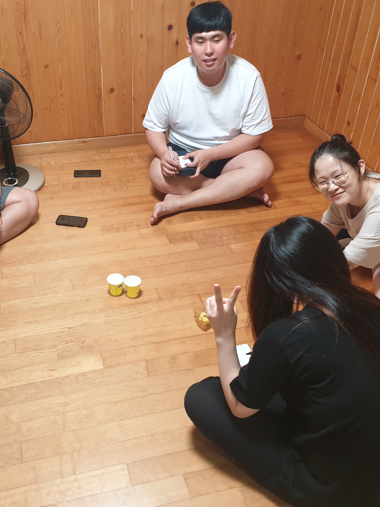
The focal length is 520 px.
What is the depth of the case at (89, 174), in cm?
299.9
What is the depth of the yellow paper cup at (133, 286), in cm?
213.3
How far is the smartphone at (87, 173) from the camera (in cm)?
299.9
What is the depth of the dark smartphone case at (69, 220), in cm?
259.0
